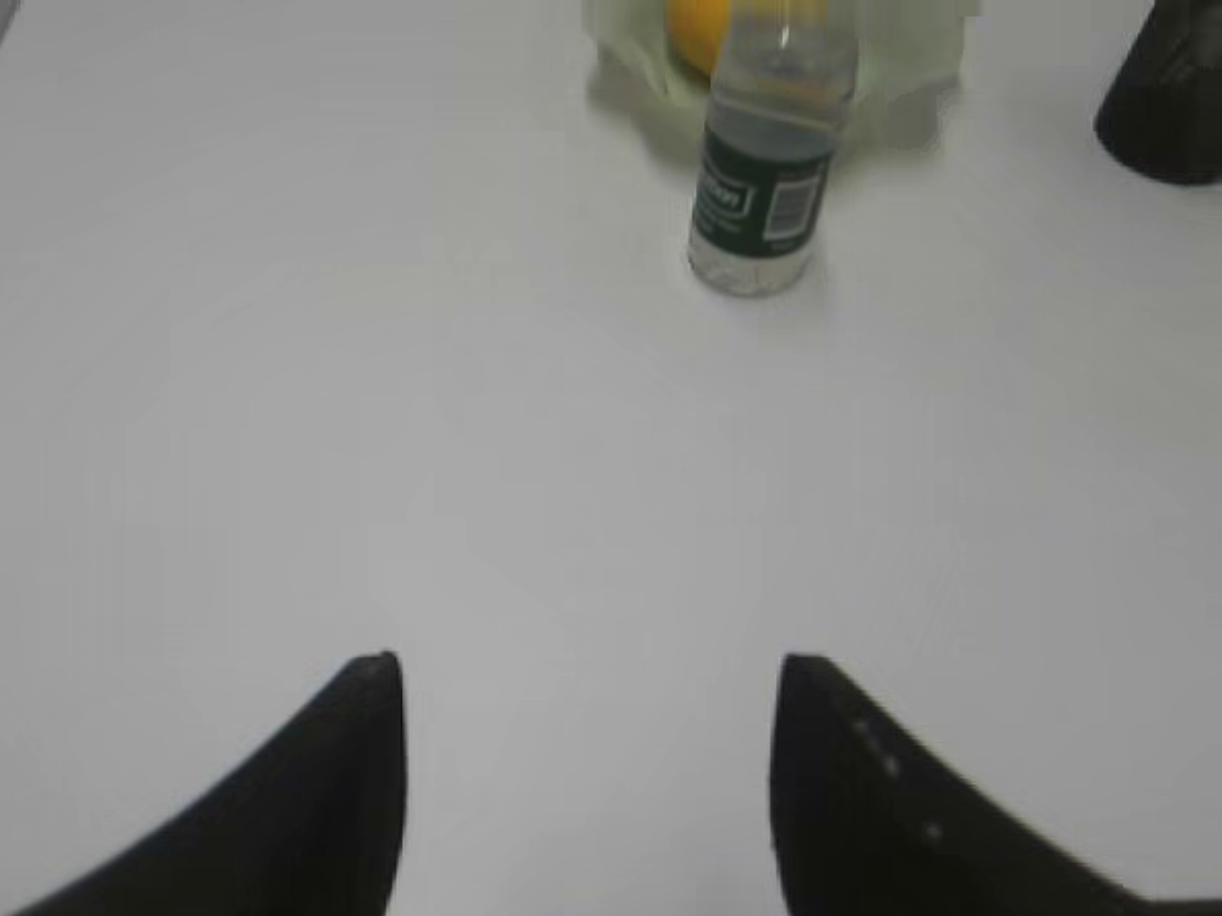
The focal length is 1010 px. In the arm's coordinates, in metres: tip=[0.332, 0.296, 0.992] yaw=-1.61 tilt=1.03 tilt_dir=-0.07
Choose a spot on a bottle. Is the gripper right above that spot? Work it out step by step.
Bottle: at (785, 70)
Going straight down, the gripper lands: below the image
Offset right in the image: about 0.085 m
Offset up in the image: about 0.318 m
Image right, in the arm's axes = (cos(yaw), sin(yaw)) = (cos(-1.61), sin(-1.61)) = (-0.039, -0.999)
Image up, in the arm's axes = (-sin(yaw), cos(yaw)) = (0.999, -0.039)
Move = offset right * image right + offset up * image up = 0.085 * (-0.039, -0.999) + 0.318 * (0.999, -0.039) = (0.314, -0.097) m
New position = tip + move = (0.332, 0.296) + (0.314, -0.097) = (0.646, 0.199) m
Distance to move = sqrt(0.314^2 + (-0.097)^2) = 0.329 m
Lined up (within 0.02 m)? 0.329 >= 0.02, so no
